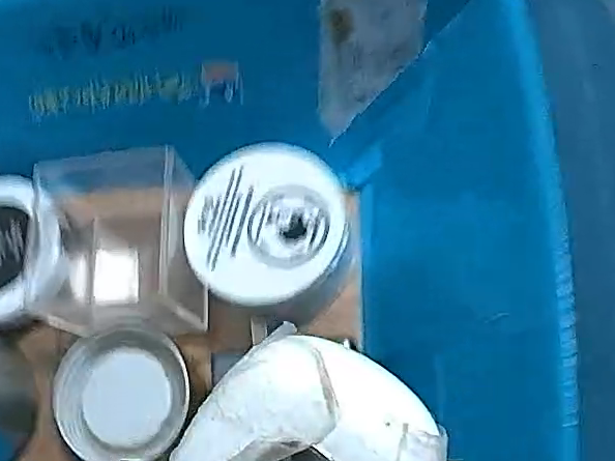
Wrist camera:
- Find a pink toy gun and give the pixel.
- This image doesn't seem to have a pink toy gun in it.
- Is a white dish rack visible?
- No
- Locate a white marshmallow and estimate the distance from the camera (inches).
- No white marshmallow in view, so I can't say.
- How wide must the gripper open to fit around the white patterned lid at [268, 229] (inches)?
- Around 2.7 inches, I'd say.
